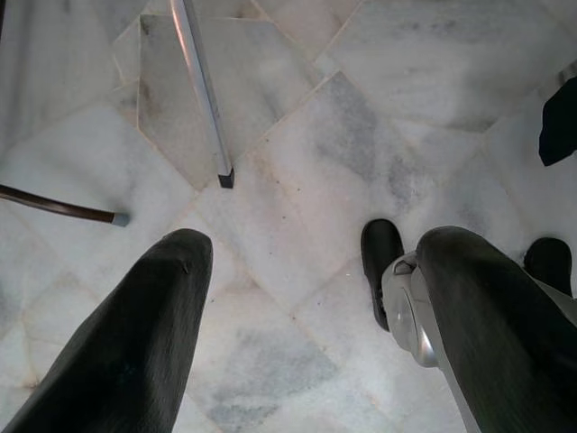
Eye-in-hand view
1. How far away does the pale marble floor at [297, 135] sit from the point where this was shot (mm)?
Somewhere near 646 mm.
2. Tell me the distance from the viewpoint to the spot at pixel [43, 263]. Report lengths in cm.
The spot at pixel [43, 263] sits about 70.1 cm away.
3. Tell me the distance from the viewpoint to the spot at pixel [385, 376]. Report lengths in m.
Roughly 0.641 m from the viewpoint.
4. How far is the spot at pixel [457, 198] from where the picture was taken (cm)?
The spot at pixel [457, 198] sits about 62.4 cm away.
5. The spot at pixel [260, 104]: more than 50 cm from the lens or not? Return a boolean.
true
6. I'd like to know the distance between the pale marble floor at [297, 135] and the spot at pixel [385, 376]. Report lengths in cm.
Somewhere around 45.1 cm.
